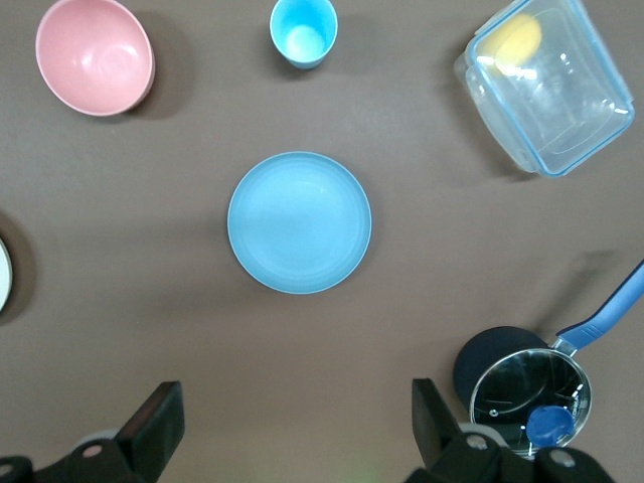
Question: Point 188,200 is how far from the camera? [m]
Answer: around 0.553 metres

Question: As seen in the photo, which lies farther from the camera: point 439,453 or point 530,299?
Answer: point 530,299

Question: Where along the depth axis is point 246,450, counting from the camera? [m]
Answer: around 0.626 metres

